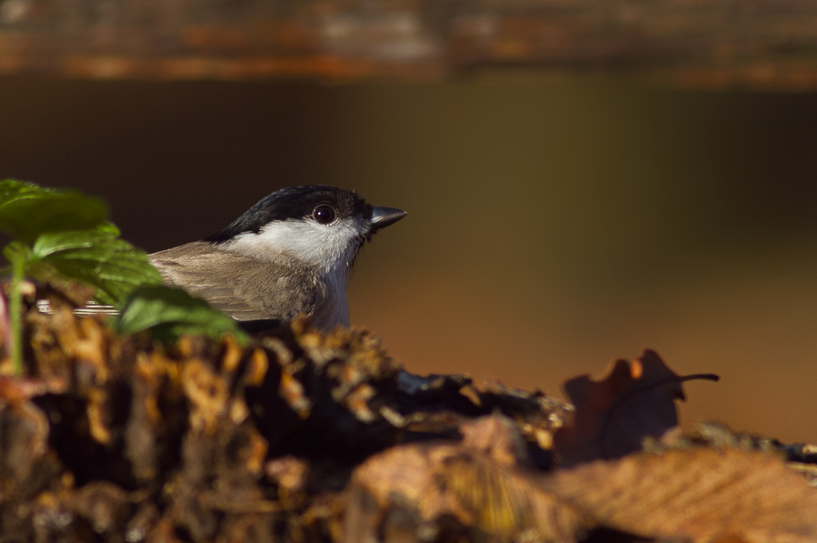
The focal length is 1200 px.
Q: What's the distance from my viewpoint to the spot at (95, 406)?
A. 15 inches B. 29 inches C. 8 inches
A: C. 8 inches
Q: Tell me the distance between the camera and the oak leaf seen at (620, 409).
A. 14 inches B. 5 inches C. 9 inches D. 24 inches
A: C. 9 inches
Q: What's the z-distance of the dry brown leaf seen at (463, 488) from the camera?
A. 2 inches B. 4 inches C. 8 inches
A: C. 8 inches
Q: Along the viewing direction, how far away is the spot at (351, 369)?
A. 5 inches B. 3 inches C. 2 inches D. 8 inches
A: D. 8 inches
